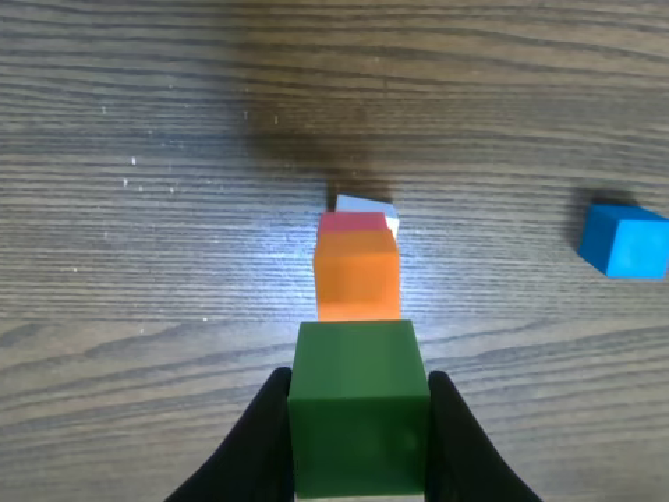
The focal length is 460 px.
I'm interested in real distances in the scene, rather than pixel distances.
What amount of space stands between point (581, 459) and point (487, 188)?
0.172m

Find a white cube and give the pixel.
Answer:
(370, 205)

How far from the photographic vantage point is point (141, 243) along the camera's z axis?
0.219 metres

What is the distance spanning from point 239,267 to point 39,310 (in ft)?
0.337

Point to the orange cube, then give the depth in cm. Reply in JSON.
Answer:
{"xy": [358, 272], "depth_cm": 14.4}

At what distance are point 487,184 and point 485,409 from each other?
4.87 inches

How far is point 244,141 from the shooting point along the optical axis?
20.3 centimetres

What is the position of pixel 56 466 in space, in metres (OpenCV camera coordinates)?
(-0.157, 0.122, 0.263)

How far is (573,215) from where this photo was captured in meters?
0.208

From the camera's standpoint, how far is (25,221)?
217 millimetres

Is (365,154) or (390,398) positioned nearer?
(390,398)

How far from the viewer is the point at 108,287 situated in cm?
22.7

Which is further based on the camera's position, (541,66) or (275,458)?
(541,66)

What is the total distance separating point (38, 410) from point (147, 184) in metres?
0.144

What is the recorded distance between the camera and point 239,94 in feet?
0.644

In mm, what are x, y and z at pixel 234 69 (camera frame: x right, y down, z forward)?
(-41, -76, 193)

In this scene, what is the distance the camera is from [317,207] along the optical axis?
0.211m

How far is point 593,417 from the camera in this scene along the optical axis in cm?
24.4

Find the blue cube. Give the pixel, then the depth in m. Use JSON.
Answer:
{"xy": [629, 240], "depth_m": 0.185}

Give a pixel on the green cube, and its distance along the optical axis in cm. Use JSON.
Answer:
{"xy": [353, 405], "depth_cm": 8.4}

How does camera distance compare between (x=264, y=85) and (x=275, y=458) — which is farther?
(x=264, y=85)
